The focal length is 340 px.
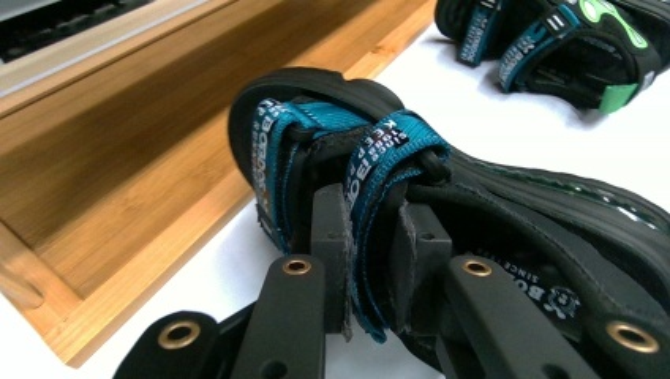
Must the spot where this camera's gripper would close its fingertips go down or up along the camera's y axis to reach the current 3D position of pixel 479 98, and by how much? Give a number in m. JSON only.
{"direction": "up", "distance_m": 0.082}

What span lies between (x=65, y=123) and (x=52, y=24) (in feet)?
7.15

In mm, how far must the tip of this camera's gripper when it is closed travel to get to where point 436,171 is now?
28

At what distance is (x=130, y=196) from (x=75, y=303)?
0.07 meters

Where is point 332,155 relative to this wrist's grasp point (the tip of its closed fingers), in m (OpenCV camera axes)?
(-0.010, -0.019, 0.005)

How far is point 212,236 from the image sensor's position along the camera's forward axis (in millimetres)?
198

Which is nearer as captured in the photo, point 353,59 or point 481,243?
point 481,243

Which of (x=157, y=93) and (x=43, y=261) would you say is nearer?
(x=43, y=261)

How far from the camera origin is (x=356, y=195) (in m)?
0.10

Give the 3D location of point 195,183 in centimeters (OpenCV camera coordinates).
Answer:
(-9.0, -0.4, 21.9)

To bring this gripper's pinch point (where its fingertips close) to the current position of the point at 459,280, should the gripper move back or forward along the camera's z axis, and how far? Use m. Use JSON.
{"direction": "back", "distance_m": 0.046}

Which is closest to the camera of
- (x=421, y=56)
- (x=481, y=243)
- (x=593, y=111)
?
(x=481, y=243)

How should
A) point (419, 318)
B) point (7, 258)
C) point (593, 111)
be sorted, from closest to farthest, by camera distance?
point (419, 318) < point (7, 258) < point (593, 111)

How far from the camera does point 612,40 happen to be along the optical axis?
0.767 feet

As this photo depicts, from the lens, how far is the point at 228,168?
0.748 ft

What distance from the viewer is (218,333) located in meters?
0.06

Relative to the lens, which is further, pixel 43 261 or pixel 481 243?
pixel 43 261

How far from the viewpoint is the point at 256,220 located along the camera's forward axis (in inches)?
8.11

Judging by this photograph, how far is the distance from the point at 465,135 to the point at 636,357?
21.9cm

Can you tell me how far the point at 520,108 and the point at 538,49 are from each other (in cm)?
4.6

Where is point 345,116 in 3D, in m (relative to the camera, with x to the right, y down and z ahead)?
(0.004, -0.030, 0.139)

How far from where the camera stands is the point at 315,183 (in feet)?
0.41

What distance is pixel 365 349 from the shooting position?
0.16 m

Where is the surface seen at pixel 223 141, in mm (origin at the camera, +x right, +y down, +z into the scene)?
(-80, -35, 244)

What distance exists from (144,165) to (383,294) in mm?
195

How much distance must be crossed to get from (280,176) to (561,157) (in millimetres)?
208

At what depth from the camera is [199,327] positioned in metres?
0.06
